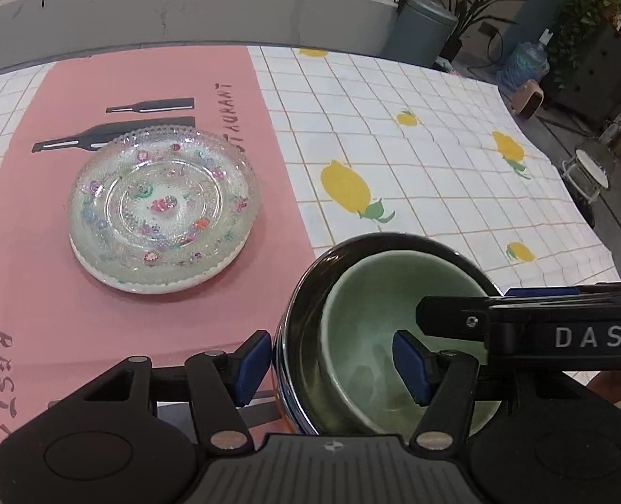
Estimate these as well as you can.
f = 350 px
what depth is the white plate at (152, 286) at
A) 12 cm
B) 22 cm
B)
Would the pale green bowl at (378, 316) be more than 40 cm from the camera in this shot?
A) Yes
B) No
B)
closer to camera: the point at (428, 168) or the dark shiny steel bowl at (294, 316)?
A) the dark shiny steel bowl at (294, 316)
B) the point at (428, 168)
A)
Estimate the camera's range to the point at (393, 183).
A) 22 cm
B) 36 cm
B)
